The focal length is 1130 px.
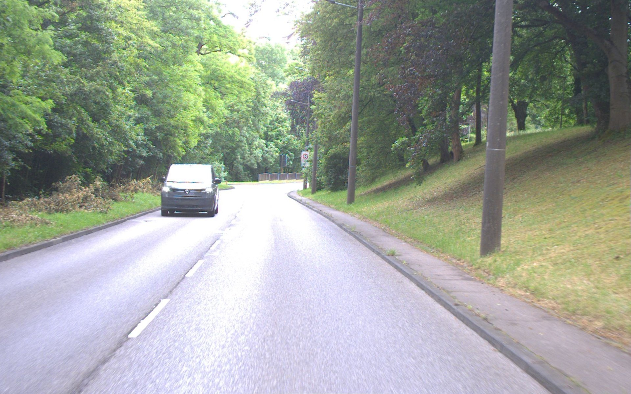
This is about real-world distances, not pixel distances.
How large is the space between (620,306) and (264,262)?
899cm

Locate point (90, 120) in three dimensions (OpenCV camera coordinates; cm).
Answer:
(-792, -256, 3994)

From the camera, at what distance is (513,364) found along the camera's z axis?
918cm

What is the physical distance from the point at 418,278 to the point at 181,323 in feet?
19.9

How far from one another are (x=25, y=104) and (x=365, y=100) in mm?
24751

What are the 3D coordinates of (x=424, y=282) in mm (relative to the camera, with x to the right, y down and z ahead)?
(1562, 1254, 15902)

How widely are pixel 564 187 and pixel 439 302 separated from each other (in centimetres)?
1397

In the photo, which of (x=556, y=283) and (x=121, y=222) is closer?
(x=556, y=283)

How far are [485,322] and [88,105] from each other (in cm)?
2805

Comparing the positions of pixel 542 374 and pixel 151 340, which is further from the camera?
pixel 151 340

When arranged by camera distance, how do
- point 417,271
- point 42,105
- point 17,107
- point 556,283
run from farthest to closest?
point 42,105, point 17,107, point 417,271, point 556,283

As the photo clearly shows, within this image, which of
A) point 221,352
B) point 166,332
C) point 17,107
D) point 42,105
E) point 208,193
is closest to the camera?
point 221,352

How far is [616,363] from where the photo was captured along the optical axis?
8.91 metres

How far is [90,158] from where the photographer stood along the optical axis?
48.6 metres

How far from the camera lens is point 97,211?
31383mm

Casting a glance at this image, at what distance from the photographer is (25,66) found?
2647cm

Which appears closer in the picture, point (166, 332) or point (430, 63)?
point (166, 332)

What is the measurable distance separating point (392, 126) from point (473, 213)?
29.7 meters

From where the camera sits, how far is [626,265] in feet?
48.4

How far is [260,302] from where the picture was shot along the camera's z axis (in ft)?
44.1

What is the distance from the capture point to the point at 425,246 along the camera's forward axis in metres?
23.6

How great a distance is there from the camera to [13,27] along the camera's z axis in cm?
2407

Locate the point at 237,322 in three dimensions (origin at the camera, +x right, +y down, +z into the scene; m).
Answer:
(-0.78, 1.33, 11.61)
